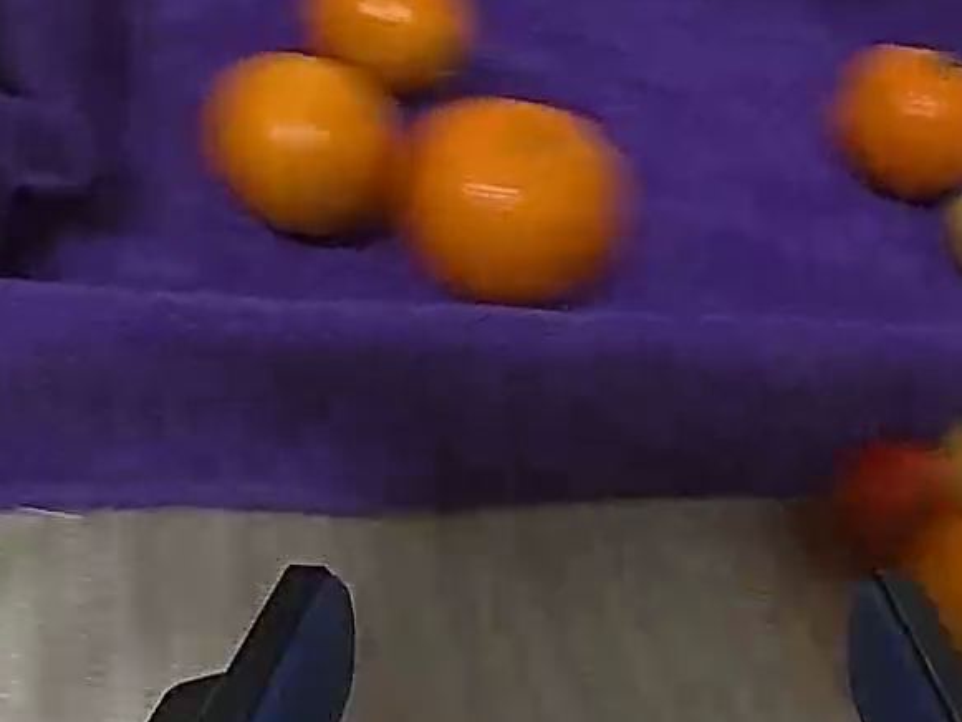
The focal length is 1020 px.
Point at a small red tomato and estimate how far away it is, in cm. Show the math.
Position in the image: (891, 489)
Opposite edges: (842, 542), (933, 448)
Size in pixels = √((933 − 842)² + (542 − 448)²) = 131 px
Real size ≈ 2.5 cm
Depth = focal length × real size / size in pixels = 1020 × 2.5 / 131 = 19.5 cm
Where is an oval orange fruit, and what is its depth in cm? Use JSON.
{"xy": [303, 138], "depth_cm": 17.5}
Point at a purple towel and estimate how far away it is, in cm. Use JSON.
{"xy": [0, 293], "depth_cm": 11.8}
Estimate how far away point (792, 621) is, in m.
0.174
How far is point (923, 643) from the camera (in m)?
0.097
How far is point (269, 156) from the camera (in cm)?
17.5
